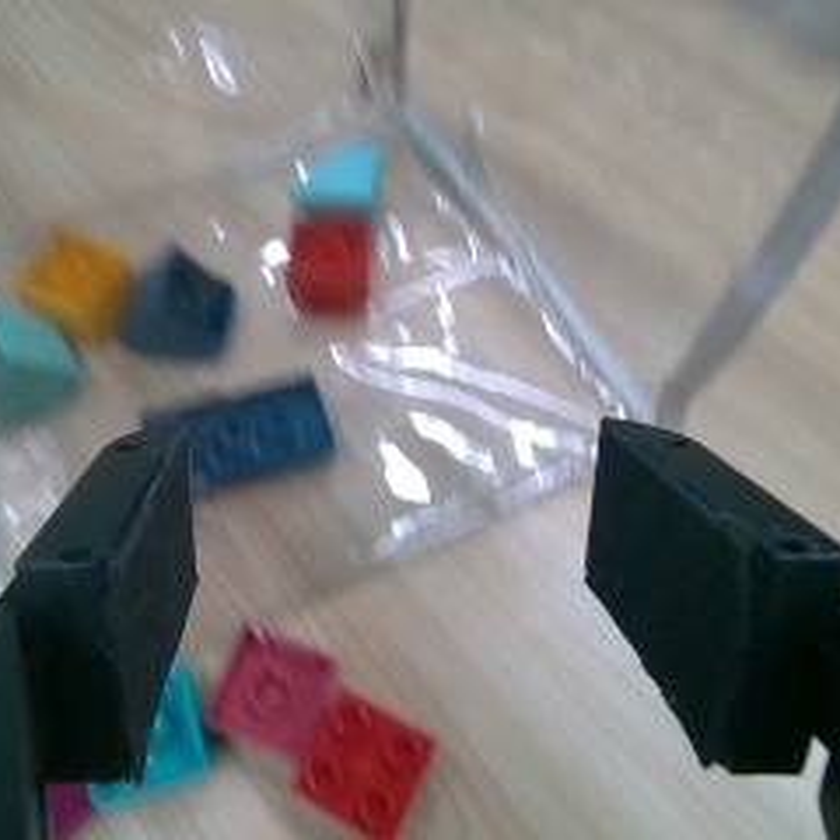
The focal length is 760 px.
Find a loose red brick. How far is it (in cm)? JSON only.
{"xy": [369, 764], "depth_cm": 21.0}
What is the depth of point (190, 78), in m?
0.374
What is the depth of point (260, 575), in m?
0.253
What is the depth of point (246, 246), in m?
0.321
